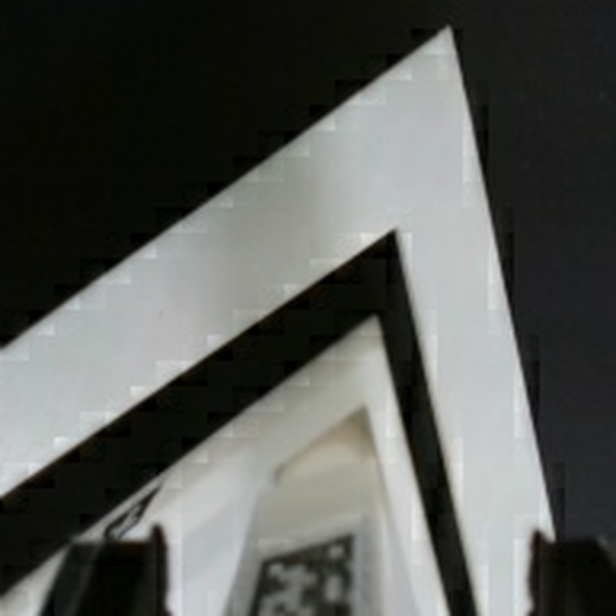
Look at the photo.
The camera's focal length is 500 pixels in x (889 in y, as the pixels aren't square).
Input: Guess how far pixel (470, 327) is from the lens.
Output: 12.2 cm
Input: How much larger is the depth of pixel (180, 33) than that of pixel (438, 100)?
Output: 3.1 cm
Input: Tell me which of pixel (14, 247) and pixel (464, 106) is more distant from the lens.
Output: Pixel (14, 247)
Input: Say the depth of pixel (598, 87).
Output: 14.0 cm
